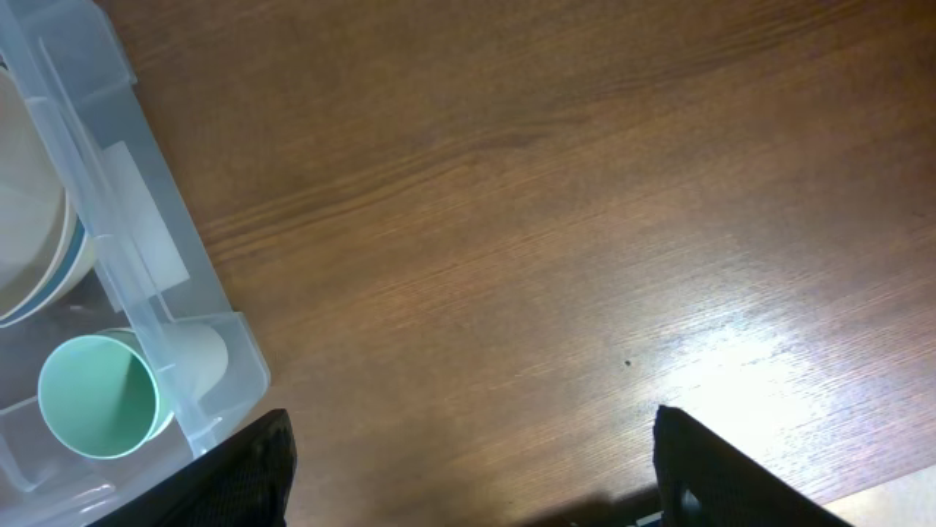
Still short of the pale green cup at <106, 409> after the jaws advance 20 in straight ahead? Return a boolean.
false
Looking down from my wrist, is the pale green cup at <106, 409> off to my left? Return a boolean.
true
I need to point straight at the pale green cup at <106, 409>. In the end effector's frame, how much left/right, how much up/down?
left: 9.1 in and down: 5.5 in
